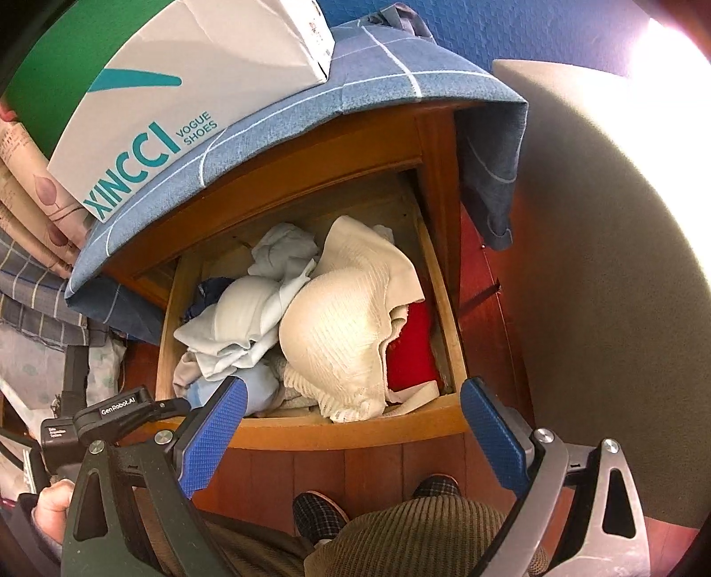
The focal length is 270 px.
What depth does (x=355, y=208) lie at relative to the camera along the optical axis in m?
0.395

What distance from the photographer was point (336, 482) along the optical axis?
48.9cm

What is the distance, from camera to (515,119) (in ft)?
0.371

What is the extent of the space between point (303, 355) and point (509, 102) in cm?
22.0

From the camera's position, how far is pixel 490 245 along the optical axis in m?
0.251

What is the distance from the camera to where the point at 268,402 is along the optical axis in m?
0.278

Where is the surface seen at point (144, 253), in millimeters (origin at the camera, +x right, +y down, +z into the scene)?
(-262, -59, 266)

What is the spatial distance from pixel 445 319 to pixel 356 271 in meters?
0.082

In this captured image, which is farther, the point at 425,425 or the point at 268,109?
the point at 425,425

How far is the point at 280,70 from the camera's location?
0.127 meters

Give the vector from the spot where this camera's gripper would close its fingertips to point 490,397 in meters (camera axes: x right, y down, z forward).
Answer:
(0.050, 0.000, -0.040)

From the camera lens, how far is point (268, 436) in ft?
0.712

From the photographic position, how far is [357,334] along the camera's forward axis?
198 millimetres

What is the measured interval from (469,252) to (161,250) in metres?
0.625

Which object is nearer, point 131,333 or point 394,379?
point 394,379

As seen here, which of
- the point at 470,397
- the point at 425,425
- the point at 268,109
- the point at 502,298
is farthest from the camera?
the point at 502,298

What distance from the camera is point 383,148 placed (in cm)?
19.4

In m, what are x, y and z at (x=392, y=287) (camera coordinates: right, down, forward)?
(0.030, -0.010, 0.216)

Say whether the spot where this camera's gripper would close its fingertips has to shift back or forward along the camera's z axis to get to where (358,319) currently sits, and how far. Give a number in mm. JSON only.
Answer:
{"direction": "forward", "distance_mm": 71}

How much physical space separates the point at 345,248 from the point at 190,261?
33.1cm

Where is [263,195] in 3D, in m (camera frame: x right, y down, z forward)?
(-0.082, -0.096, 0.226)

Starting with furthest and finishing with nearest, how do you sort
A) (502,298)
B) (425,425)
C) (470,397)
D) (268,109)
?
(502,298) > (425,425) > (268,109) > (470,397)

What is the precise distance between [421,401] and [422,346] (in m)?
0.051

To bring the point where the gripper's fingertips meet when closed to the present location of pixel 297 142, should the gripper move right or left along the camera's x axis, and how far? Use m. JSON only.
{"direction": "left", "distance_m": 0.037}

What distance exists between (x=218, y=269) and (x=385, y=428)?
0.403 metres

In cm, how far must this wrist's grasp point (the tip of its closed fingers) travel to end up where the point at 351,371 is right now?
6.6

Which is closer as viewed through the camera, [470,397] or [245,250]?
[470,397]
